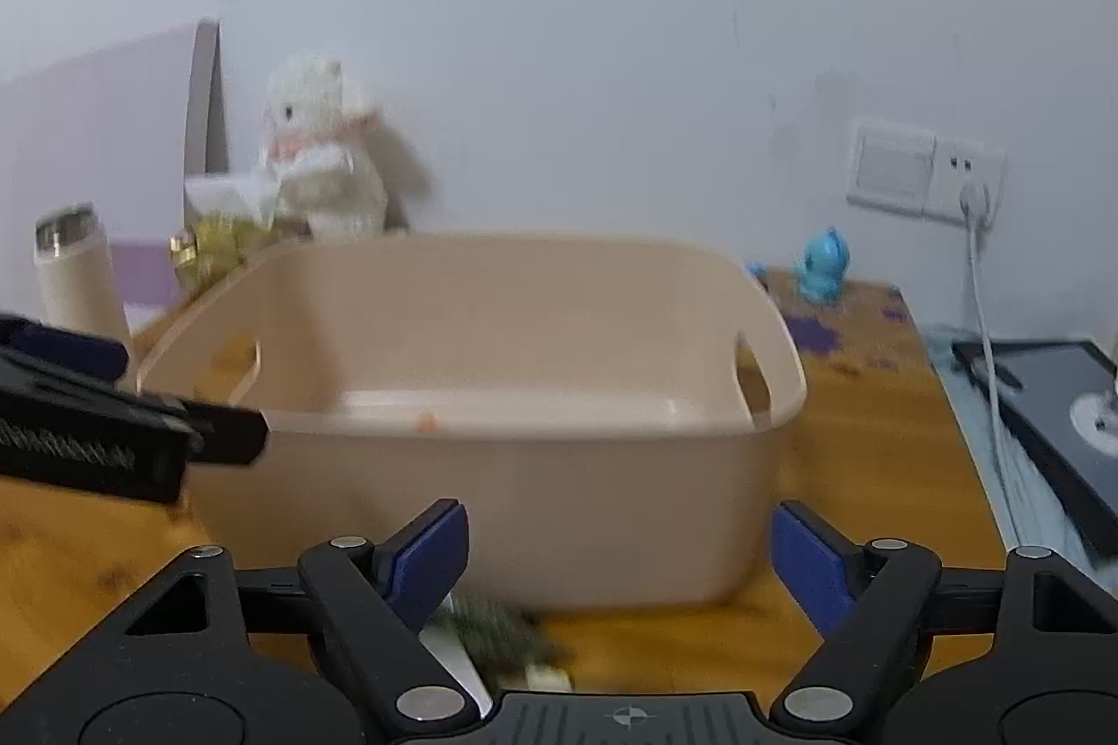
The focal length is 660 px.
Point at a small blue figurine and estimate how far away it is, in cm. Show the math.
Location: (823, 264)
Opposite edges: (813, 303), (831, 229)
Size in the image = sqrt((831 - 813)**2 + (303 - 229)**2) = 76 px
Real size ~ 7.5 cm
Depth = focal length * real size / size in the image = 660 * 7.5 / 76 = 65.1 cm
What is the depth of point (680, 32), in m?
0.601
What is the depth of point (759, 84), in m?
0.614
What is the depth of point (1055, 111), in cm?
56.0
